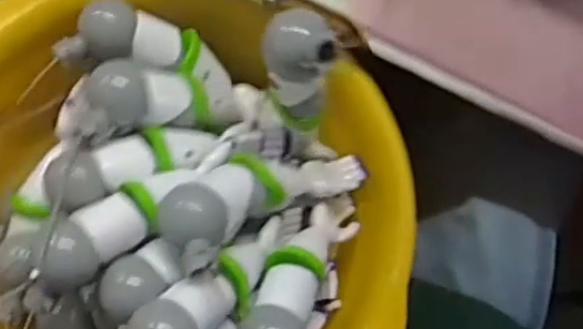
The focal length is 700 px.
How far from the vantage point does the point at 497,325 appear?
1.695 ft

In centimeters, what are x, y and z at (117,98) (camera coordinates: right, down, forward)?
(-9.7, -3.7, 38.9)

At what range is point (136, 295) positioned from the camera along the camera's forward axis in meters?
0.358

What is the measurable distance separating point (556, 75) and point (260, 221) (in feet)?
0.695

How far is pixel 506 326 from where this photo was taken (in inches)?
20.60

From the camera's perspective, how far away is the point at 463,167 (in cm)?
55.5

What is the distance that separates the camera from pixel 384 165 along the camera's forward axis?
0.445 meters

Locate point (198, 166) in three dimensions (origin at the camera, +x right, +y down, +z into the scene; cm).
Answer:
(-5.4, 0.1, 40.4)

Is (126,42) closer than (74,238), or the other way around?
(74,238)

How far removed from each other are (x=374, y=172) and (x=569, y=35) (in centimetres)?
15.1

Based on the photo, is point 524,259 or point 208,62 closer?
point 208,62

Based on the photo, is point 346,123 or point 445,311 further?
point 445,311

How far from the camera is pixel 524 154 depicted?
1.751ft

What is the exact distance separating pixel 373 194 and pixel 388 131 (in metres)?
0.040

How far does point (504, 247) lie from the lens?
530mm

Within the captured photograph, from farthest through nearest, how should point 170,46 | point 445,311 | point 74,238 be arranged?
point 445,311, point 170,46, point 74,238

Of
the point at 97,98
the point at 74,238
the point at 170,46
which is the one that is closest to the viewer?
the point at 74,238

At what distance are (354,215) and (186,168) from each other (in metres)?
0.121

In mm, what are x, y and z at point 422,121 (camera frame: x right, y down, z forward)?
(100, -32, 563)

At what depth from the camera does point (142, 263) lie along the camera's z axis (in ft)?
1.199

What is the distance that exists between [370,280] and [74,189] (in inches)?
7.29

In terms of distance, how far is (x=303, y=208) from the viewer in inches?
17.59

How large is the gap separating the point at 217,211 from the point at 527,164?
273 millimetres
